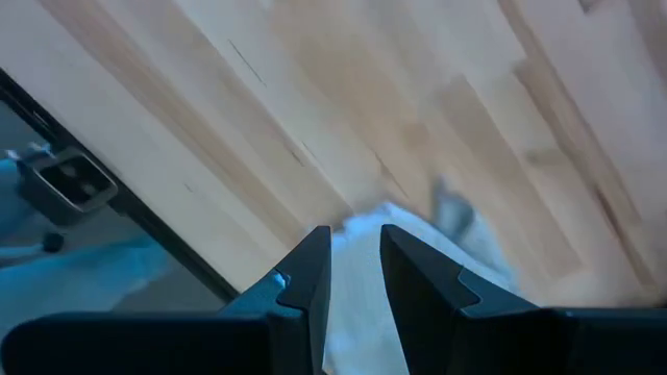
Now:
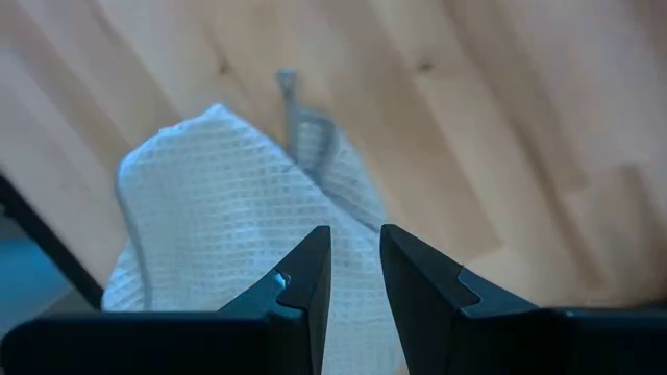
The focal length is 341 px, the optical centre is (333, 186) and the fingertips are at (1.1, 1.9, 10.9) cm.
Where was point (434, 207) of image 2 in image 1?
[537, 250]
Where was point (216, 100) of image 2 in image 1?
[377, 194]
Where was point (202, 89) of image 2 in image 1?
[365, 186]
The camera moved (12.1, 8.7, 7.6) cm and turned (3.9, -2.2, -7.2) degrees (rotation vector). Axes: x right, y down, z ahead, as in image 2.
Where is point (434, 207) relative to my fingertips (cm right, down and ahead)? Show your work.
In image 1: (537, 250)
Lens distortion: small
Without the rotation = (537, 250) rotated by (-3.9, 2.2, 7.2) degrees = (547, 303)
Disparity in x = 547 − 434 = 113 px
Pixels from centre = 547 − 333 = 214 px
Depth = (focal length × move right − pixels from centre × move ahead) / disparity = (341 × 12.1 − 214 × 7.6) / 113 = (4126.1 − 1626.4) / 113 = 2499.7 / 113 = 22.1 cm
Right of the camera = (x − centre x) × depth / focal length = (434 − 333) × 22.1 / 341 = 6.5 cm
Down from the camera = (y − centre y) × depth / focal length = (207 − 186) × 22.1 / 341 = 1.4 cm
Offset = (right, down, depth) − fingertips = (6.5, 1.4, 22.1) − (1.1, 1.9, 10.9) = (5.4, -0.5, 11.2) cm
Would the fingertips close on that exact spot? no
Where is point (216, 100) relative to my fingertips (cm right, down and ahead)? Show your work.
In image 1: (377, 194)
Lens distortion: small
Without the rotation = (377, 194) rotated by (-3.9, 2.2, 7.2) degrees = (388, 224)
Disparity in x = 388 − 216 = 172 px
Pixels from centre = 388 − 333 = 55 px
Depth = (focal length × move right − pixels from centre × move ahead) / disparity = (341 × 12.1 − 55 × 7.6) / 172 = (4126.1 − 418) / 172 = 3708.1 / 172 = 21.6 cm
Right of the camera = (x − centre x) × depth / focal length = (216 − 333) × 21.6 / 341 = -7.4 cm
Down from the camera = (y − centre y) × depth / focal length = (100 − 186) × 21.6 / 341 = -5.4 cm
Offset = (right, down, depth) − fingertips = (-7.4, -5.4, 21.6) − (1.1, 1.9, 10.9) = (-8.5, -7.3, 10.7) cm
Would the fingertips close on that exact spot? no
